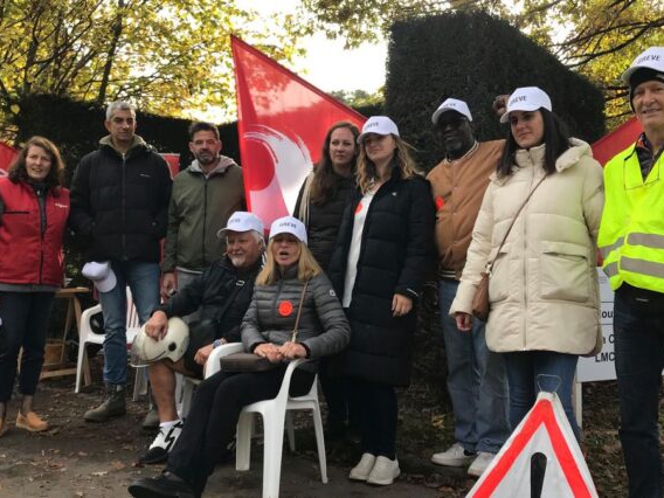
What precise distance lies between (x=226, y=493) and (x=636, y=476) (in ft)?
6.86

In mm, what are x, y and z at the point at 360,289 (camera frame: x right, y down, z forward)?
(161, 226, 3937)

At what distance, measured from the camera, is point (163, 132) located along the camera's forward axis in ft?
28.5

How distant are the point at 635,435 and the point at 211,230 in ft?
10.3

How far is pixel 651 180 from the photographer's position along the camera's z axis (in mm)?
2696

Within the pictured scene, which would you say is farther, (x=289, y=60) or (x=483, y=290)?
(x=289, y=60)

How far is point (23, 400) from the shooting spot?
5.12 m

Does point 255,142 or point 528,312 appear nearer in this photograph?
point 528,312

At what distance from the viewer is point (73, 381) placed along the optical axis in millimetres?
7052

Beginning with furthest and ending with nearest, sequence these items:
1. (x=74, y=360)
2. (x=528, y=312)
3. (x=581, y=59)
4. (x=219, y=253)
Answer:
(x=581, y=59) > (x=74, y=360) > (x=219, y=253) > (x=528, y=312)

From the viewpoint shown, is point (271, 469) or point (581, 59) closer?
point (271, 469)

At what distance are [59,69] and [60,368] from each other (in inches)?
200

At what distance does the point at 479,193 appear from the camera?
391 cm

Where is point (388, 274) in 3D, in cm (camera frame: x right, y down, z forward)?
(32, 14, 392)

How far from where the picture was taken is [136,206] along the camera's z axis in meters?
5.19

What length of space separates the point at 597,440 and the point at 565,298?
7.73ft

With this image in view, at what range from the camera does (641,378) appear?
2.84 meters

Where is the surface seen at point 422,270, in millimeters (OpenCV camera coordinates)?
(507, 121, 3929)

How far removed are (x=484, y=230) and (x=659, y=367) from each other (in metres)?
1.02

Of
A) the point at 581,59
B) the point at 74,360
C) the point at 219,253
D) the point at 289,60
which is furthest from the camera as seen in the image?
the point at 289,60

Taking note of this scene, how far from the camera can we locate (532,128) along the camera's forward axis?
3253mm

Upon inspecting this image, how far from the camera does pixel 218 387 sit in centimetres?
365

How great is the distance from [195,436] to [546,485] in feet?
5.73
